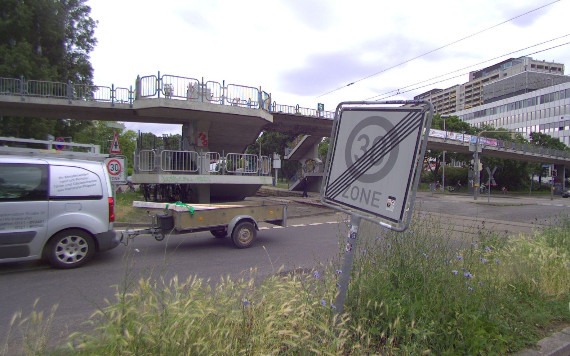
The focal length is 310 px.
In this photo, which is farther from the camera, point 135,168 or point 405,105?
point 135,168

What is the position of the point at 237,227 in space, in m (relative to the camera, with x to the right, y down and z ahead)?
(-1.04, 1.04, 6.66)

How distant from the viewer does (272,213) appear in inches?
286

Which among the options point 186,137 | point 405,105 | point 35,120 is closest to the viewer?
point 405,105

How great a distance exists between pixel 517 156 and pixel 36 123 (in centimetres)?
6081

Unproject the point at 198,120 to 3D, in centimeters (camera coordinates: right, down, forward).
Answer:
(-410, -265, 1458)

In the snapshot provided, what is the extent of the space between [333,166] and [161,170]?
42.1 feet

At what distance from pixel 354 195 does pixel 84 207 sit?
15.0ft

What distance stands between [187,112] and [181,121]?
10088 millimetres

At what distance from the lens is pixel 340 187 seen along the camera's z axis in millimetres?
2618

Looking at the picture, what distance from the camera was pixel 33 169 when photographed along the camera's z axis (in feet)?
15.2

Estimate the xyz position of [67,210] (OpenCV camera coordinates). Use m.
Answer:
(-3.42, 0.49, 4.84)

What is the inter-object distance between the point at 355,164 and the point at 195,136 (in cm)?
1369

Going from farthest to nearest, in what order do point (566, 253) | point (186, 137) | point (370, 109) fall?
point (186, 137), point (566, 253), point (370, 109)

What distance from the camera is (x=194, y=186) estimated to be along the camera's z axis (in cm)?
1530

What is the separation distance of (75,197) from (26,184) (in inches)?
26.1

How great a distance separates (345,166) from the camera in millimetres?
2616

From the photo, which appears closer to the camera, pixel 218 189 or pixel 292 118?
pixel 218 189

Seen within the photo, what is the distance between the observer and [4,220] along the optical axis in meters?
4.40

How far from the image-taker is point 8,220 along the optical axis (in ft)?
14.5

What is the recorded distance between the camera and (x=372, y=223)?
9.94 m

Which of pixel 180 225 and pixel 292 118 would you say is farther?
pixel 292 118

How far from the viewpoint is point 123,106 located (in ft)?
62.5
